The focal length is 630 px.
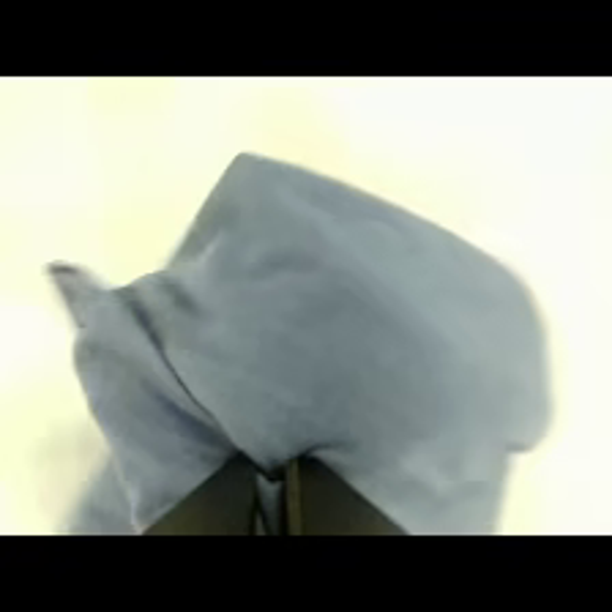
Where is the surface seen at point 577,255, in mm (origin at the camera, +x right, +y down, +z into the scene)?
(158, -43, 317)

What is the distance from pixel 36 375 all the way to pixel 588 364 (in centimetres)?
28.7

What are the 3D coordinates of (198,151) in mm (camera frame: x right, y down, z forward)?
(-33, -93, 309)

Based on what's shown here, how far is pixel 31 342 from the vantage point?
324 millimetres

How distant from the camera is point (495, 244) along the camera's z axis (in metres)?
0.32

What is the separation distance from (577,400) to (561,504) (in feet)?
0.18

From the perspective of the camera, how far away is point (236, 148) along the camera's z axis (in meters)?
0.31

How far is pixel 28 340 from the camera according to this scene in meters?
0.32

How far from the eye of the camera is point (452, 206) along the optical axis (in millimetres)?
313

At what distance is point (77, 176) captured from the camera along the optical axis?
1.020 ft

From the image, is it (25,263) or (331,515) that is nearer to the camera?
(331,515)

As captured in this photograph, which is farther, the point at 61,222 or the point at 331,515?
the point at 61,222

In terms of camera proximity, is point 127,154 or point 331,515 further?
point 127,154

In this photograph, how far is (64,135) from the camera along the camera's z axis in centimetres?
30.7

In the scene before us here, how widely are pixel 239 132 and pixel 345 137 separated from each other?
0.05 metres

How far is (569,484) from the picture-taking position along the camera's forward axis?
328 millimetres

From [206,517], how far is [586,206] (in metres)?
0.27

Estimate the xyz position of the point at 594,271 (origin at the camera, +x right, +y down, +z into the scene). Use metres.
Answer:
(0.167, -0.035, 0.319)

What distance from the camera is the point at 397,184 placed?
0.31 meters

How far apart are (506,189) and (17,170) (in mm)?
243

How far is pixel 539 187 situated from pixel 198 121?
0.17 m
